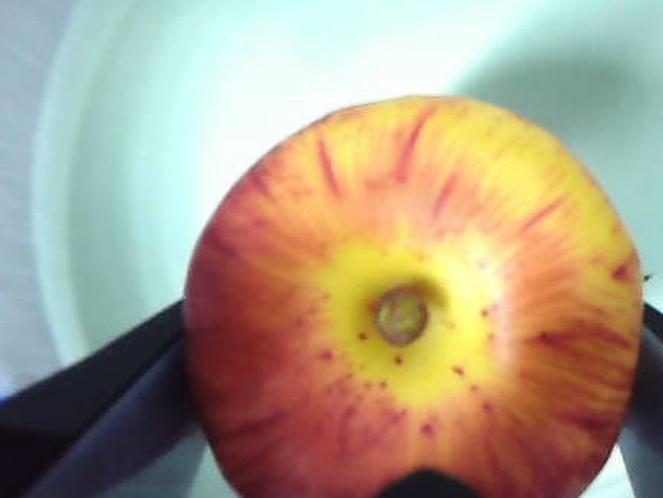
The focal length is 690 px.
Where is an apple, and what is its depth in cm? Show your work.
Position in the image: (415, 282)
Edges: (184, 315), (640, 311)
Size in the image = √((640 - 184)² + (315 - 311)²) = 456 px
Physical size ≈ 6.2 cm
Distance from the camera = focal length · physical size / size in the image = 690 · 6.2 / 456 = 9.4 cm
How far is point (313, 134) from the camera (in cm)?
9.4
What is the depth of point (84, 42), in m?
0.192
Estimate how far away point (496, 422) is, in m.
0.084
